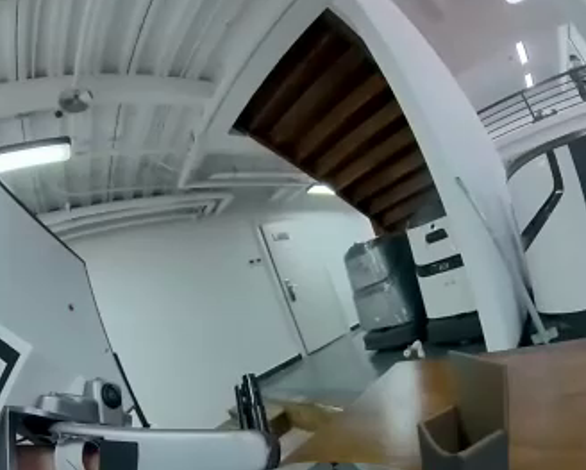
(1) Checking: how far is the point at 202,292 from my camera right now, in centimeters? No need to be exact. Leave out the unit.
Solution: 313
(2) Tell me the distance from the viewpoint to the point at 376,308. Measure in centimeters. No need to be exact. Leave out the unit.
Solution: 234
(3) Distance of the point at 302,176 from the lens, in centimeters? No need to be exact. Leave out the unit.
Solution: 370
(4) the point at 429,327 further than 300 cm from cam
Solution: No
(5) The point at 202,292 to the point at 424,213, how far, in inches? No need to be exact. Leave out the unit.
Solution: 99
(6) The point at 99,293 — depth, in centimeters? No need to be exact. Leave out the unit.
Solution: 258
